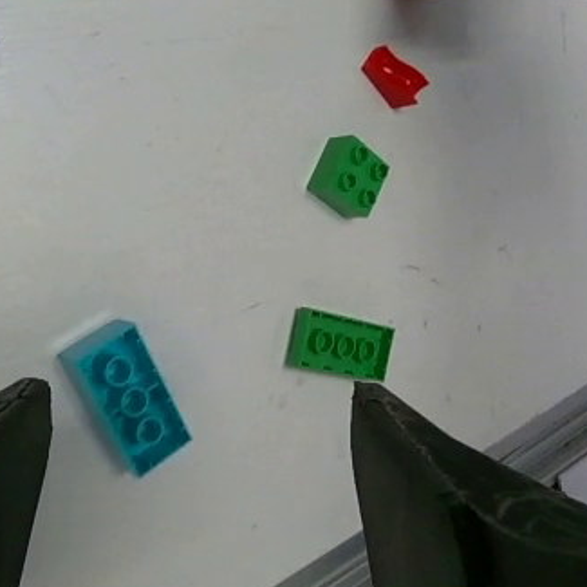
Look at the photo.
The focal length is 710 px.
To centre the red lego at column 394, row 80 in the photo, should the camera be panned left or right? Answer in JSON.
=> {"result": "right"}
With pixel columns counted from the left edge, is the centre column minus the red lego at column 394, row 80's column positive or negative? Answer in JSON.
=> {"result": "negative"}
